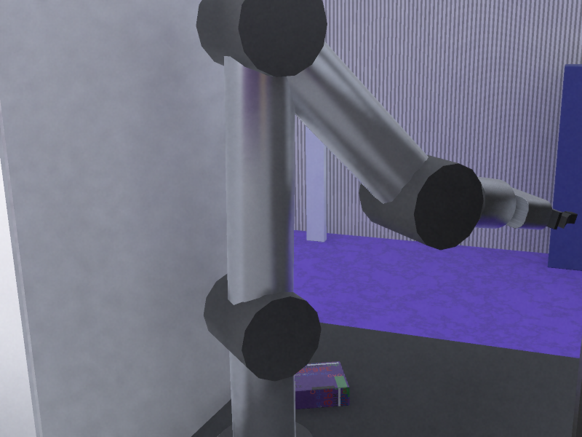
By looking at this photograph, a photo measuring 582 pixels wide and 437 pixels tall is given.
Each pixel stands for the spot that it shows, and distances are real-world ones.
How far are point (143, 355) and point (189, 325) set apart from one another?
0.296ft

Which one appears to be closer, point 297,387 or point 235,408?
point 235,408

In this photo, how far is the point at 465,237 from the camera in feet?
2.585

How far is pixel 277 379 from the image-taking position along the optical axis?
76.8 centimetres

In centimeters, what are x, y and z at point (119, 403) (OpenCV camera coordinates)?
(-17.8, 19.3, 78.1)

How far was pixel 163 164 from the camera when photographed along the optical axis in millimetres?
806

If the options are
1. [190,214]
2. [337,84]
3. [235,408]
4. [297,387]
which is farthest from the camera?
[297,387]

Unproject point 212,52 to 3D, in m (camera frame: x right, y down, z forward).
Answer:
(-0.078, -0.163, 0.737)

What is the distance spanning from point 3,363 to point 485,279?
327.7 cm

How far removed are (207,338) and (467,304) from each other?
8.694 ft

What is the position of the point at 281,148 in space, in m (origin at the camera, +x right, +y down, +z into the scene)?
(-0.009, -0.067, 0.723)

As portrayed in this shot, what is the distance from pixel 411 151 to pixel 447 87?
337.4 cm

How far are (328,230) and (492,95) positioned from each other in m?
1.221

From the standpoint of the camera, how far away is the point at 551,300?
11.291 ft

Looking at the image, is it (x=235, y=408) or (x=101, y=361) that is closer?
(x=101, y=361)

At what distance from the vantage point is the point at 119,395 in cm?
77.9

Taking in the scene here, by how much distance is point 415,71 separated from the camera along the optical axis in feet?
13.238

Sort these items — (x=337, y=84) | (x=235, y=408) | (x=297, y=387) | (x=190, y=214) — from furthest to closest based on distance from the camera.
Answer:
(x=297, y=387), (x=190, y=214), (x=235, y=408), (x=337, y=84)

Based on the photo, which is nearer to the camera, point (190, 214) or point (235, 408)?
point (235, 408)

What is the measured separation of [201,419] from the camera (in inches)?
37.01

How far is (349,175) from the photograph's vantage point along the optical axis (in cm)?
432.6

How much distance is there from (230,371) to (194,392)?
12.9 cm

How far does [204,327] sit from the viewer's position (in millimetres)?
922
